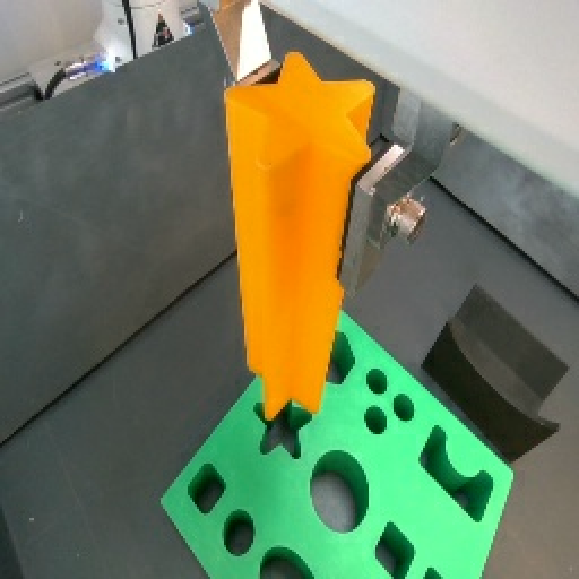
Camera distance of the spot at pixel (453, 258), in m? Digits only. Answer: 0.511
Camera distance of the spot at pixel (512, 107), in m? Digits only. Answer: 0.064
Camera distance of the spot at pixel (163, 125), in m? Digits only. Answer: 0.418
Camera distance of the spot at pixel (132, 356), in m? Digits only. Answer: 0.411
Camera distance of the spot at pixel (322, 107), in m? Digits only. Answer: 0.123
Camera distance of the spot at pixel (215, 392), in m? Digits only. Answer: 0.397
